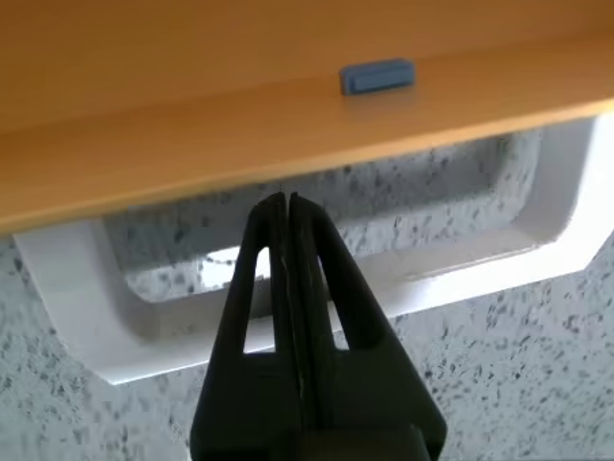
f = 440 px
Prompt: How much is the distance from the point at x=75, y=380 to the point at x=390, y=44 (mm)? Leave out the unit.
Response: 139

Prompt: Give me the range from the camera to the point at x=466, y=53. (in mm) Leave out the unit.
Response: 114

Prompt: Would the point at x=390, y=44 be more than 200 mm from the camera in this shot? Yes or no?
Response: no

